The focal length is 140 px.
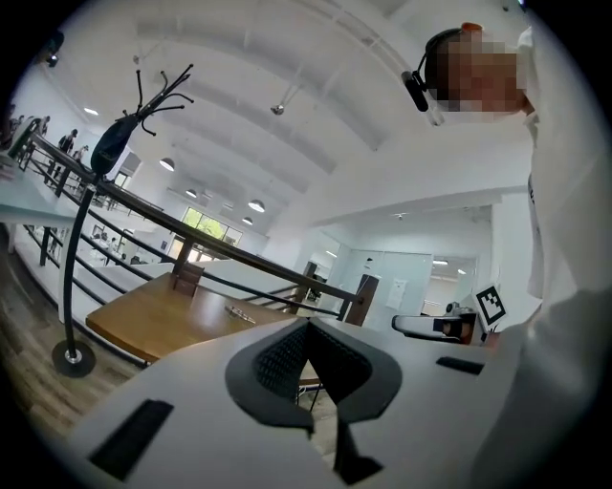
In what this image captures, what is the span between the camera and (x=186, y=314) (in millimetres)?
416

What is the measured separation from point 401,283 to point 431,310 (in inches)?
149.41

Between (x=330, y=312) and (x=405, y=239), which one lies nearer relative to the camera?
(x=330, y=312)

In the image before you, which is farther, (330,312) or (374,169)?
(374,169)

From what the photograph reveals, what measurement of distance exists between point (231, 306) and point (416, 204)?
1.962 metres

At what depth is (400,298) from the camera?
9.129 ft

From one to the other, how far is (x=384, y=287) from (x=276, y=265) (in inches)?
124.95

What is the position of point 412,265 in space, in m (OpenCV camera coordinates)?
(2.431, 0.439, 2.837)

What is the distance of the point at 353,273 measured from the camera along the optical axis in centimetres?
419.0

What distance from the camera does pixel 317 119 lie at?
7.723 feet

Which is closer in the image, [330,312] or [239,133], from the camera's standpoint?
[330,312]

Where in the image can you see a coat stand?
(122, 138)

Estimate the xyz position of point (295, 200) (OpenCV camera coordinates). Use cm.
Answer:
(-37.1, -176.2, 539.4)

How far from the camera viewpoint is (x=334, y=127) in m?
2.412

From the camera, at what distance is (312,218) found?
11.254 feet

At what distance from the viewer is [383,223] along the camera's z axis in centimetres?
383.9

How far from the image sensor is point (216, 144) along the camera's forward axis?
3680mm

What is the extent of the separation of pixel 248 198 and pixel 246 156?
240.6 cm
